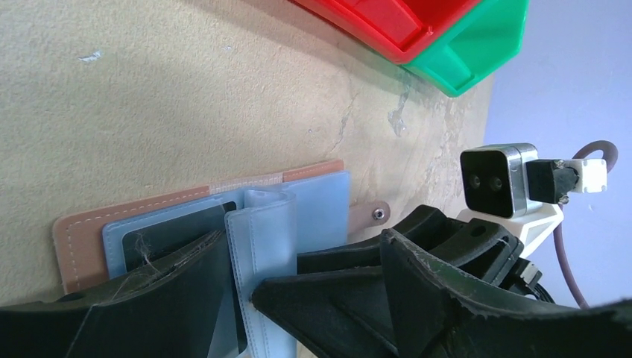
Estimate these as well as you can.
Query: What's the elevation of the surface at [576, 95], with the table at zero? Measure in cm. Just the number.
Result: 12.0
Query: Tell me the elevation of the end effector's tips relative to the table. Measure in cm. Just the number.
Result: 3.9
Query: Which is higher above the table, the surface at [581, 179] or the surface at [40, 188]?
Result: surface at [581, 179]
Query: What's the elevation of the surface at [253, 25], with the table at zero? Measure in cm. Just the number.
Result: 0.0
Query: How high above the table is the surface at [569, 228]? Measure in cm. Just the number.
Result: 14.4
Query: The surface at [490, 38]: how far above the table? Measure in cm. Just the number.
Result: 5.6
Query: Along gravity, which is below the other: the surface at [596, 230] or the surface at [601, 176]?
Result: surface at [601, 176]
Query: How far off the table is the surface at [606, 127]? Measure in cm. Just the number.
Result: 16.2
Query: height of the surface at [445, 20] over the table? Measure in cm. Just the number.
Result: 5.6
